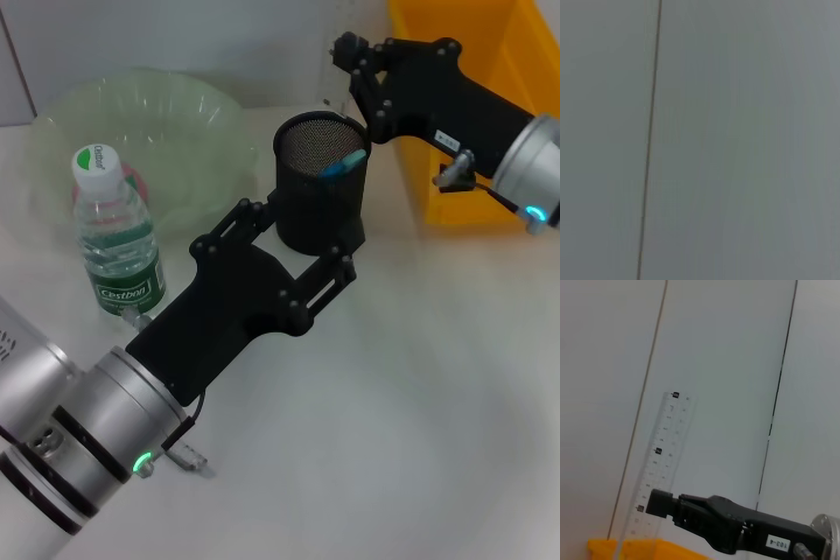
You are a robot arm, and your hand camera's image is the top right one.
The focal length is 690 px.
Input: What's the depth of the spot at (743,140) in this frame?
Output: around 0.452 m
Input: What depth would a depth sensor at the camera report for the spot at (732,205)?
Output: around 0.451 m
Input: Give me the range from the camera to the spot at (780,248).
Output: around 0.423 m
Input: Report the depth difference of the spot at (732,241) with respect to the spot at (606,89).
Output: around -0.094 m
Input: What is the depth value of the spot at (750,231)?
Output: around 0.440 m
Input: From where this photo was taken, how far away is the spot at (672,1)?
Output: around 0.508 m
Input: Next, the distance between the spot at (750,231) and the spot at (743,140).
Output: around 0.059 m
